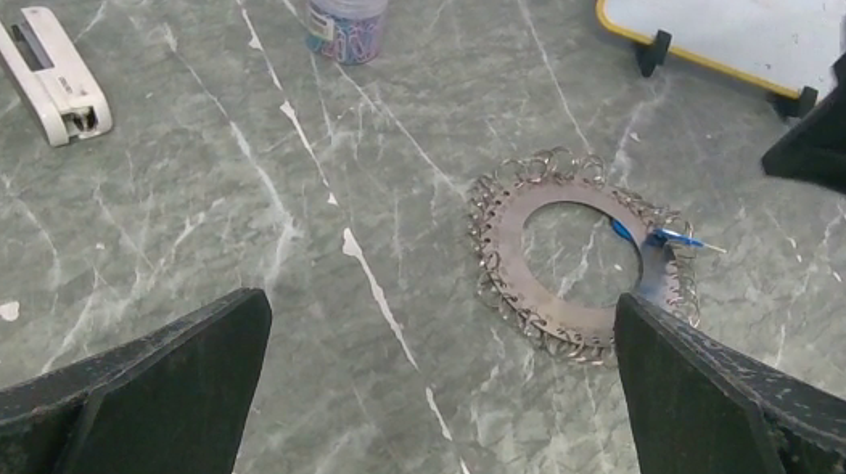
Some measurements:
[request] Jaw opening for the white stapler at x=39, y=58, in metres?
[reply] 0.041 metres
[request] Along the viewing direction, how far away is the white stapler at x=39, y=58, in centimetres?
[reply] 37.7 centimetres
